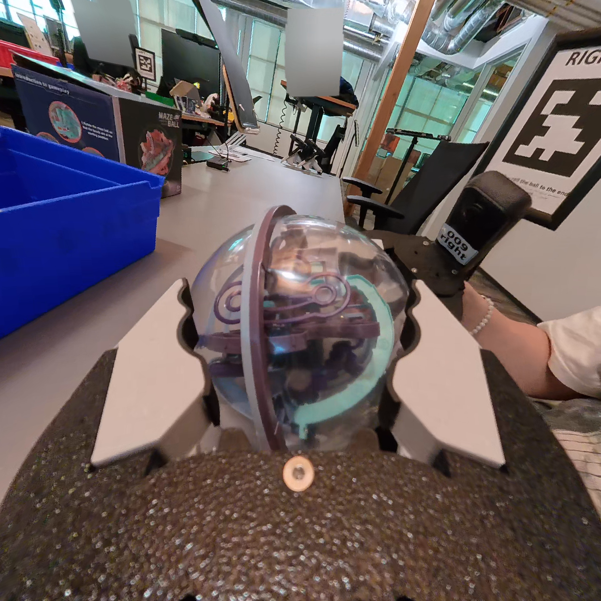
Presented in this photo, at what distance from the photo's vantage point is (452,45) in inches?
145.03

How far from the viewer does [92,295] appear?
0.876ft

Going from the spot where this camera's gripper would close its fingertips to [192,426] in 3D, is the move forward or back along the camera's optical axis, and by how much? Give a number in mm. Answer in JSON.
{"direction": "back", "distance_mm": 87}

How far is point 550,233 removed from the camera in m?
2.67

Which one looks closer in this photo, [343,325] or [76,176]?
[343,325]

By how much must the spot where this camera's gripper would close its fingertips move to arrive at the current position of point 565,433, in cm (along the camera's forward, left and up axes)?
(12.1, -28.8, -15.8)

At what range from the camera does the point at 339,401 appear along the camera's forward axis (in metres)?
0.11

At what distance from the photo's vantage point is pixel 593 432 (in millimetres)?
262

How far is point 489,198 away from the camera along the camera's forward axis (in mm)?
181

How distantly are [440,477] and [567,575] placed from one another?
0.068 ft

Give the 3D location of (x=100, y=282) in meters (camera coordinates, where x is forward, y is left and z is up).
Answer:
(0.284, 0.226, 0.020)

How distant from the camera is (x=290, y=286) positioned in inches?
4.47

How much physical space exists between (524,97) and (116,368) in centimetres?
86.1

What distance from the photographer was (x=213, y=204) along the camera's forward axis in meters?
0.60

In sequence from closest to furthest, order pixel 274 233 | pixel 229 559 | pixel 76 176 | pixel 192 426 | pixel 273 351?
pixel 229 559 → pixel 192 426 → pixel 273 351 → pixel 274 233 → pixel 76 176

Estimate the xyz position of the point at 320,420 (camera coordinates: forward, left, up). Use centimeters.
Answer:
(11.2, -0.9, -5.3)

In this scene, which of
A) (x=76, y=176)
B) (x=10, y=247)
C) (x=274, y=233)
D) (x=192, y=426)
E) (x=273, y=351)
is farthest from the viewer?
(x=76, y=176)

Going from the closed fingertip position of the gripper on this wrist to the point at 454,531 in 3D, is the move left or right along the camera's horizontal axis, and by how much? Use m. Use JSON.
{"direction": "right", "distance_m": 0.026}

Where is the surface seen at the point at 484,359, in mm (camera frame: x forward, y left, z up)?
(81, -59, -19)

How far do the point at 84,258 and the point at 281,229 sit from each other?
234 mm

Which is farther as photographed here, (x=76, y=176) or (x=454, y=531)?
(x=76, y=176)

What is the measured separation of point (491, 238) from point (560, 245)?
345.4 centimetres

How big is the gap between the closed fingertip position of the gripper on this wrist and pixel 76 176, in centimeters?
37.4

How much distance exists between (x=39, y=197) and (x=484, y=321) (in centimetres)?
62.4

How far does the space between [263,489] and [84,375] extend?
0.22 metres

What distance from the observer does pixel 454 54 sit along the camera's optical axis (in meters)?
4.00

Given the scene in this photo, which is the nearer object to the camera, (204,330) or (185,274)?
(204,330)
